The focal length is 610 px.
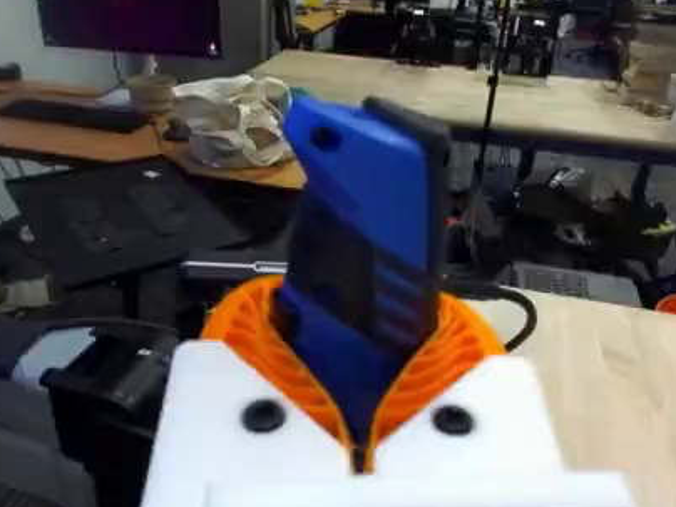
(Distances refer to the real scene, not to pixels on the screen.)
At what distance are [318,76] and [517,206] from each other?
0.980 metres

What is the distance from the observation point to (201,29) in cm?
164.7

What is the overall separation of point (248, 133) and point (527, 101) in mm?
1285

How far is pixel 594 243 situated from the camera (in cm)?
236.6

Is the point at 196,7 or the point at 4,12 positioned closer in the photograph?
the point at 196,7

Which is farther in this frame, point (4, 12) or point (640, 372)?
point (4, 12)

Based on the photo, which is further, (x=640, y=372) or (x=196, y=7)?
(x=196, y=7)

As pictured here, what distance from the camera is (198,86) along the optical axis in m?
1.406

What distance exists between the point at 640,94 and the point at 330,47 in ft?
6.645

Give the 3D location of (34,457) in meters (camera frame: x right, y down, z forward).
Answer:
(-0.199, 0.134, 0.404)

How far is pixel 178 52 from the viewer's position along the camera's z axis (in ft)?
5.538

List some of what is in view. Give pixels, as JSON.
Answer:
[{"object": "barrel", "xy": [362, 288]}]

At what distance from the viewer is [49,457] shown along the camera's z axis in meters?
0.399

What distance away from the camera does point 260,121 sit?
4.570ft

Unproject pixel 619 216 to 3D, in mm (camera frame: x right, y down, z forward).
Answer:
(1105, -145, 2385)

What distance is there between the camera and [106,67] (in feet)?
8.664

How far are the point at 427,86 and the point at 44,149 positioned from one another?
1.391m

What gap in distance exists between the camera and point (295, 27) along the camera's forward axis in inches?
120.90
